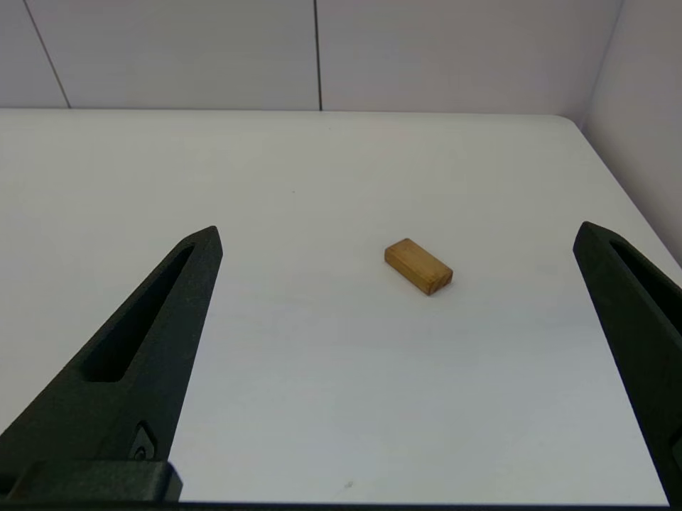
The spot at (121, 24) farther than the spot at (253, 196) by? [cm] A rough figure will do.
=> roughly 10 cm
Give the depth of the spot at (271, 295) relative to the camera. [cm] A rough figure will do.
=> roughly 39 cm
Which object has the greater depth, the spot at (442, 461) or the spot at (325, 251)?
=> the spot at (325, 251)
camera to the spot at (302, 382) distance pls
[cm] A rough figure will do.
=> roughly 32 cm
20 cm: is the spot at (247, 358) farther than that from the camera?
=> yep
What's the straight distance from the spot at (247, 358) over to the spot at (271, 295)? [cm] A rough figure will do.
=> roughly 7 cm
